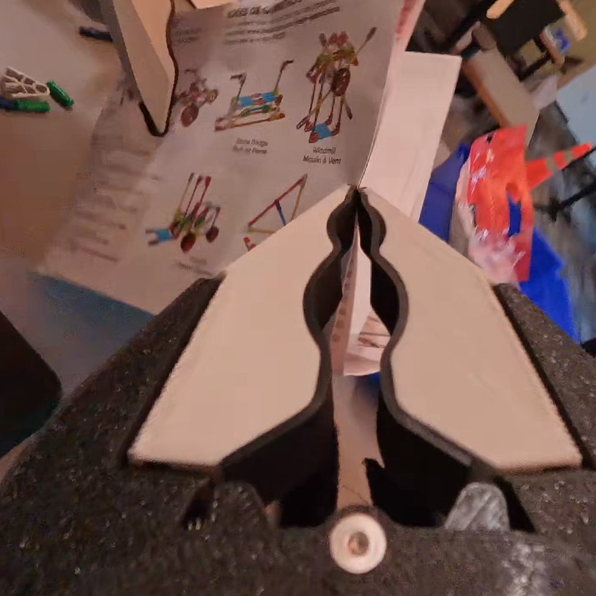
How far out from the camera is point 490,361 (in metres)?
0.076

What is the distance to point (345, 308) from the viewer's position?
0.516 ft

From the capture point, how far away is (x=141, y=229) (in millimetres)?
211

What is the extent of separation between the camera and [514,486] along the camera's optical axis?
2.40 inches

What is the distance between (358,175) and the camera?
5.88 inches

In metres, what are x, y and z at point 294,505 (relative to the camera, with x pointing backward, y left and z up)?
(-0.306, -0.003, -0.122)

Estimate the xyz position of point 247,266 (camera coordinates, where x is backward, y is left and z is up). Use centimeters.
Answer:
(-10.2, 0.9, 0.8)

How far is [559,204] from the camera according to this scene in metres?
4.059

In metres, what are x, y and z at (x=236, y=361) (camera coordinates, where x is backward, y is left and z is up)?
(-0.082, 0.009, -0.010)

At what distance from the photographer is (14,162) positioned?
28.3cm

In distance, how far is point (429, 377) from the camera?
7.5 centimetres

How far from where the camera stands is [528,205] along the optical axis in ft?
1.715
